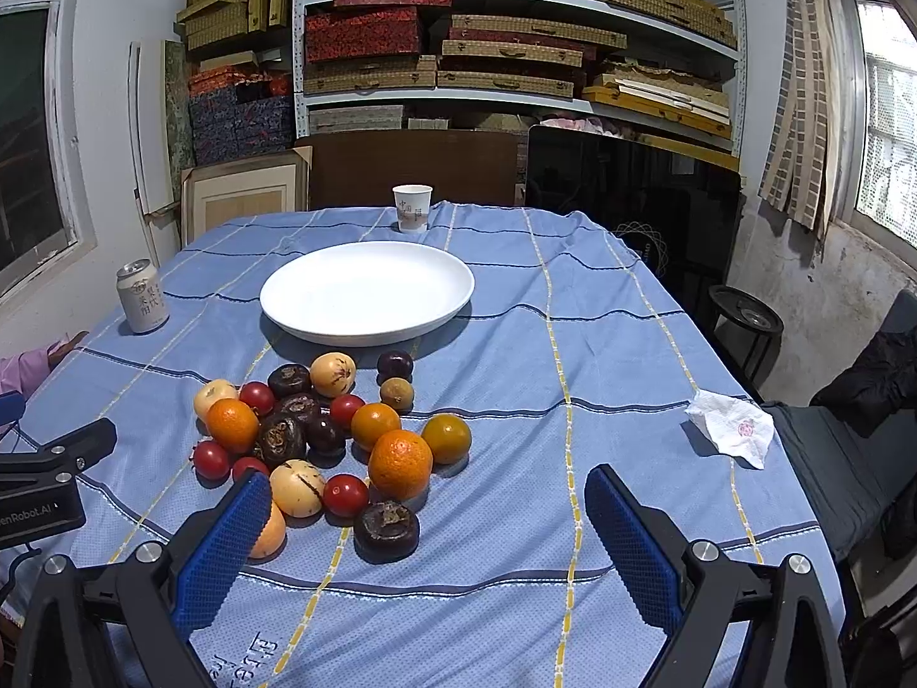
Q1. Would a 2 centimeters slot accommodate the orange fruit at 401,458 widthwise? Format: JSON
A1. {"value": false}

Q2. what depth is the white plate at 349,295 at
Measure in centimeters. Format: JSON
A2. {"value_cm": 49}

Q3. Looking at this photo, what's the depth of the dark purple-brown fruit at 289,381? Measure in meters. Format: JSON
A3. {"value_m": 0.33}

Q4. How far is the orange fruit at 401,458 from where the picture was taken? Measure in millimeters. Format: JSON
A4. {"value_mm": 241}

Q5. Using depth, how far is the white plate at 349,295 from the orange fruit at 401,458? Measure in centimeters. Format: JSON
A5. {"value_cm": 30}

